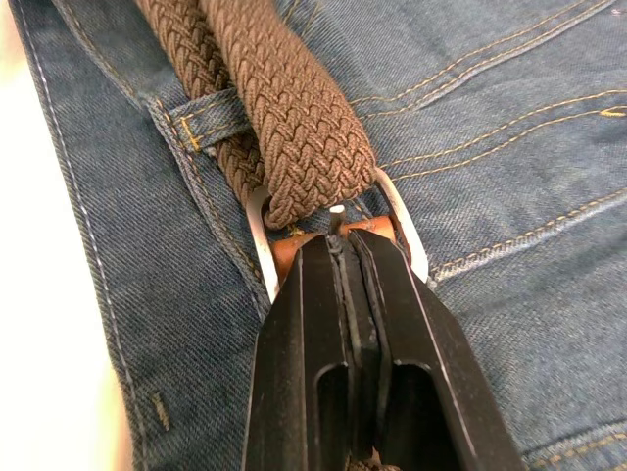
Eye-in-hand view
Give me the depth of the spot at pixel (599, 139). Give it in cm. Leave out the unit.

14.6

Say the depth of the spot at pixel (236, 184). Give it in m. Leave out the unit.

0.113

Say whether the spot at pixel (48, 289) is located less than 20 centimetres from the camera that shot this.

Yes

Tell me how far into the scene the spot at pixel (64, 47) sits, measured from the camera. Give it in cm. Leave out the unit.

13.9

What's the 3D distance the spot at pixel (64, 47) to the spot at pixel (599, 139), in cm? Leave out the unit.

20.1

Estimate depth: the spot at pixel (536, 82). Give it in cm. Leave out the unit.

16.0

